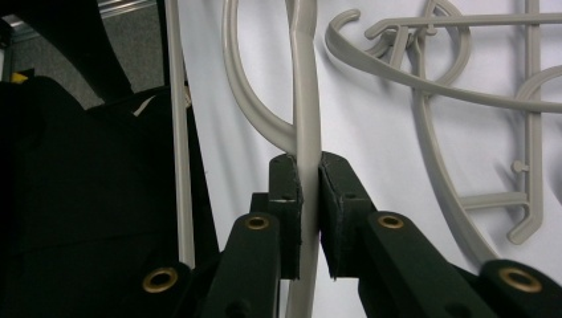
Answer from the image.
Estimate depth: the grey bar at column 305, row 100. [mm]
I'd say 106 mm.

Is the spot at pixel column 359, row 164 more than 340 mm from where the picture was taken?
Nope

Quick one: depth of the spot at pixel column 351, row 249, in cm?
Looks like 7.9 cm.

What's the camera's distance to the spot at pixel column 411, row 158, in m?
Approximately 0.244 m.

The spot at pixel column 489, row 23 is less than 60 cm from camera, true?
Yep

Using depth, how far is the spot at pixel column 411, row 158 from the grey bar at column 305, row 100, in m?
Approximately 0.173 m.

